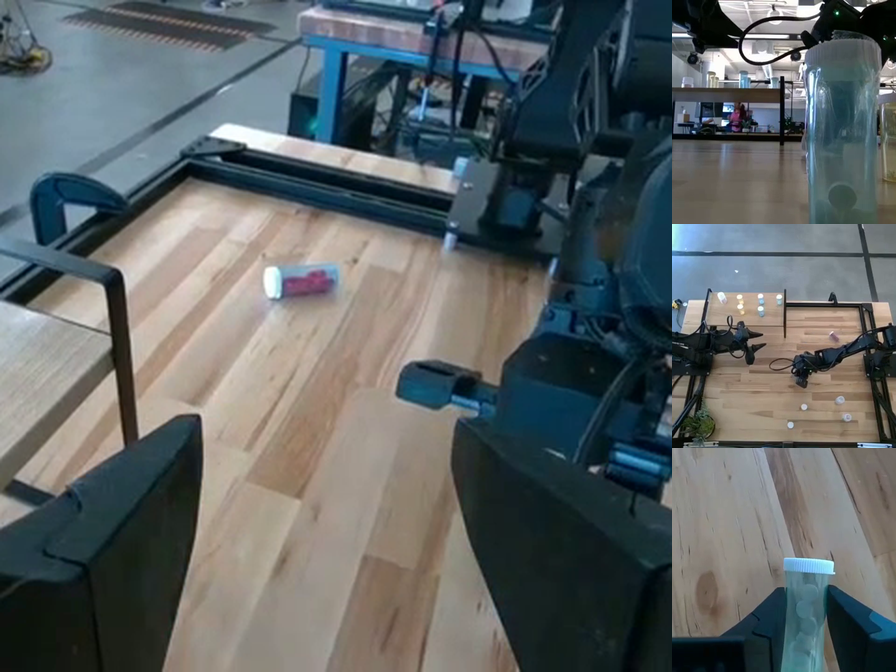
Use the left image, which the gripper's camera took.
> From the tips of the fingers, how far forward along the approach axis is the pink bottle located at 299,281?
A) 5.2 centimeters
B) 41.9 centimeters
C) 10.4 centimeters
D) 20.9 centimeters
B
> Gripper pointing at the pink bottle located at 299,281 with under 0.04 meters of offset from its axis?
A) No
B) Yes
A
